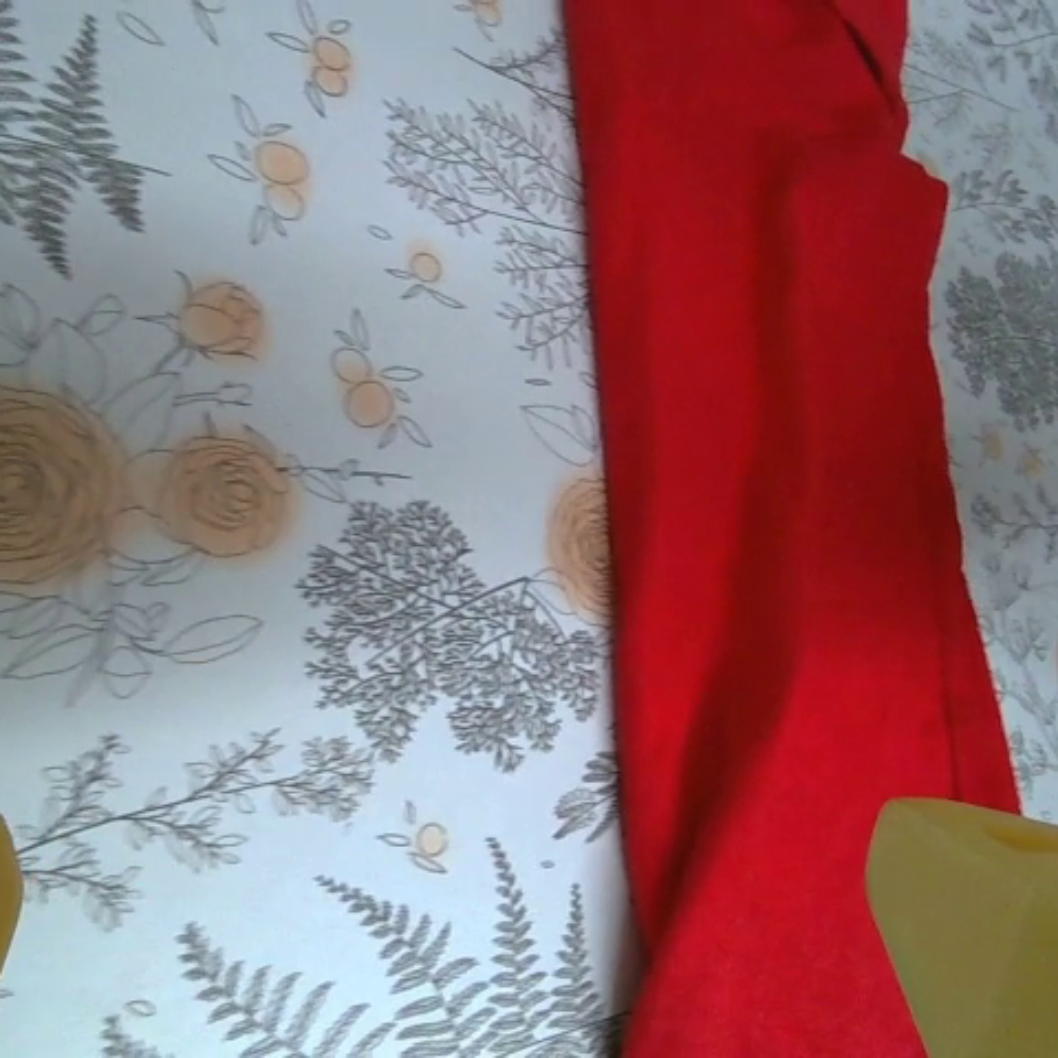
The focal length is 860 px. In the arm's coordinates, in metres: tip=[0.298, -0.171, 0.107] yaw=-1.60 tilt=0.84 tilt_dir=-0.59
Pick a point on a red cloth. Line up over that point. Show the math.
Red cloth: at (772, 554)
Where the gripper would land: (203, 795)
Error right in the image ≈ 0.158 m
Error up in the image ≈ 0.062 m
Image right, in the arm's axes = (cos(yaw), sin(yaw)) = (cos(-1.60), sin(-1.60)) = (-0.029, -1.000)
Image up, in the arm's axes = (-sin(yaw), cos(yaw)) = (1.000, -0.029)
Move = error right · image right + error up · image up = 0.158 · (-0.029, -1.000) + 0.062 · (1.000, -0.029) = (0.057, -0.160) m
Target = tip + move = (0.298, -0.171) + (0.057, -0.160) = (0.355, -0.331) m
Length of the move = √(0.057² + (-0.160)²) = 0.170 m
Lined up before the move (within 0.02 m)? 0.170 ≥ 0.02, so no
